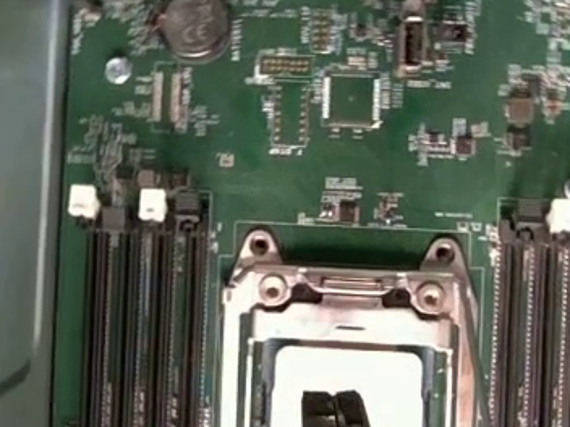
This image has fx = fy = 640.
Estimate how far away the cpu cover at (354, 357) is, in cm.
19.2
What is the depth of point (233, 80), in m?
0.198
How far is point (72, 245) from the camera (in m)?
0.198
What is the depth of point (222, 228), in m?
0.197
